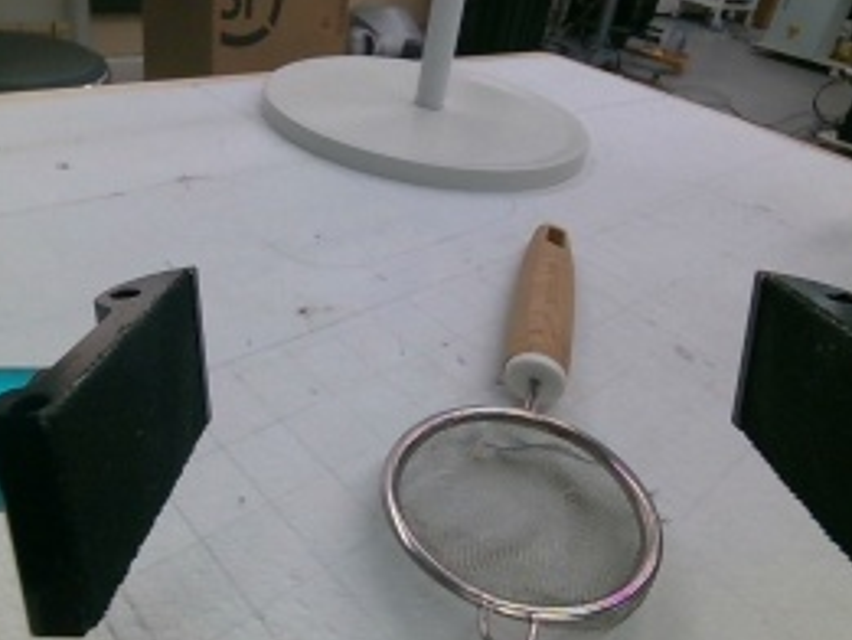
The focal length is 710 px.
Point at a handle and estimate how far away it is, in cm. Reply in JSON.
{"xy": [540, 311], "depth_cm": 24.8}
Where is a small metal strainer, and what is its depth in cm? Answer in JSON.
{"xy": [523, 514], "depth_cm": 19.4}
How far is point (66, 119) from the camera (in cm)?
38.0
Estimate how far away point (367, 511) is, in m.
0.19
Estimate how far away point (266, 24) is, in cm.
182.6
